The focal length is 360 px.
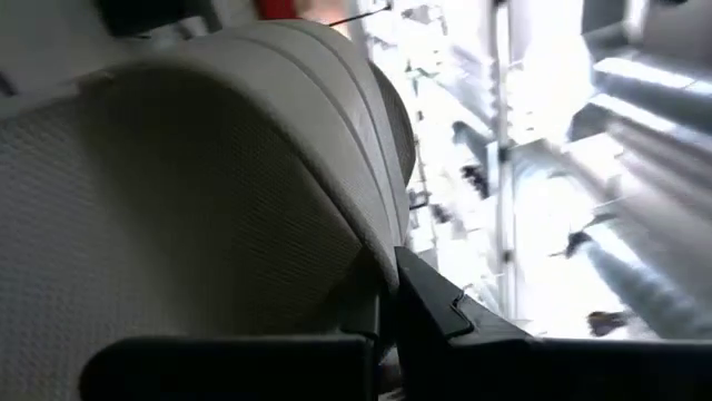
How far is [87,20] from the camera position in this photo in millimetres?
1905

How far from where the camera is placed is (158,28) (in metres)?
2.247

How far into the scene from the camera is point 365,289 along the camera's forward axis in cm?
7.7

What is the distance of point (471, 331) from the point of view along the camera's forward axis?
60 mm

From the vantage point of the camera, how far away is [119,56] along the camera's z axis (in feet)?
6.809

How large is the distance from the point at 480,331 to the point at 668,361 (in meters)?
0.027

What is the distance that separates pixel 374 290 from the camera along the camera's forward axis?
0.252 feet

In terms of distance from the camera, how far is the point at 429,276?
0.274 ft

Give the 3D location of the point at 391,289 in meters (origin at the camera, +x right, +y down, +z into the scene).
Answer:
(0.008, 0.020, 0.086)

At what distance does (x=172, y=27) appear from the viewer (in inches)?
91.49

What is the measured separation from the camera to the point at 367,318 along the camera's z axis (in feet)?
0.212

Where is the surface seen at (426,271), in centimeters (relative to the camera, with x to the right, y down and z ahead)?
(1.6, 1.6, 8.7)

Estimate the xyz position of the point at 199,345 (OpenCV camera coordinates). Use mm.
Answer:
(-16, 14, 35)
